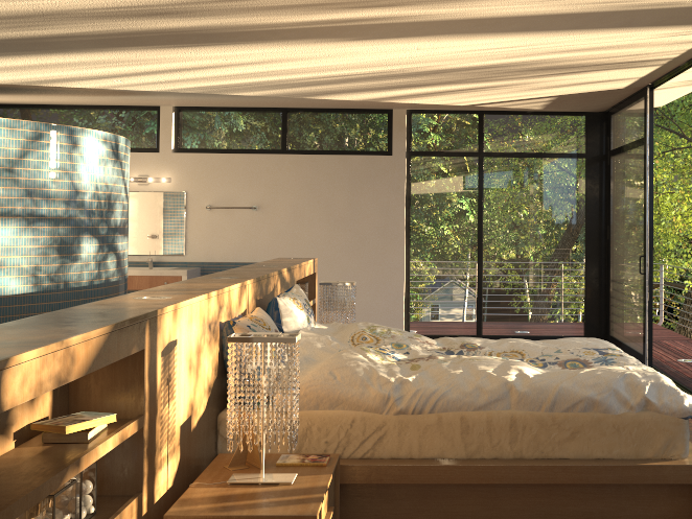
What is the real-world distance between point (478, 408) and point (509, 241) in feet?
19.9

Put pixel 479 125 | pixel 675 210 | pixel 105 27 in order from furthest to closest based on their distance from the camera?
pixel 675 210
pixel 479 125
pixel 105 27

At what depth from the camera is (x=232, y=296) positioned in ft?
14.2

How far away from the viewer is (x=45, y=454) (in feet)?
8.52

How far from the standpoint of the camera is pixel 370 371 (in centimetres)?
410

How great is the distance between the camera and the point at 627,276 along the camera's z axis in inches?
339

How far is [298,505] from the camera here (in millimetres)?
3089

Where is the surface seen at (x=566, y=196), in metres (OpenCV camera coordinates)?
(2.37, -0.67, 9.76)

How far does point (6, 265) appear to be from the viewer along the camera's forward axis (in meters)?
4.48

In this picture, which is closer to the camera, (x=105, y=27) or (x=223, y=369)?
(x=105, y=27)

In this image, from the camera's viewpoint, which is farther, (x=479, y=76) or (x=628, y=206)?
(x=628, y=206)

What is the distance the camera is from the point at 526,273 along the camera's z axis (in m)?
9.83

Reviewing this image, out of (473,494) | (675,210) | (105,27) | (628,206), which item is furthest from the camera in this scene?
(675,210)

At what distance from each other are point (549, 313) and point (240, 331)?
6323mm

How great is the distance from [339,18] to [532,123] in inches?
247

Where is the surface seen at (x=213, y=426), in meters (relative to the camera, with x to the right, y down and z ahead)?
(-0.54, 0.69, 4.00)

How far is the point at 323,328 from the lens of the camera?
530 cm

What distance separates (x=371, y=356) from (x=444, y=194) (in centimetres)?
576

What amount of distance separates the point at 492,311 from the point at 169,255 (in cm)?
347

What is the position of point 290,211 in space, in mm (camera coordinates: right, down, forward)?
(-583, -513, 9915)

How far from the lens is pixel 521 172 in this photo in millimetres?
9793

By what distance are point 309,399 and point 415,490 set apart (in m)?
0.59
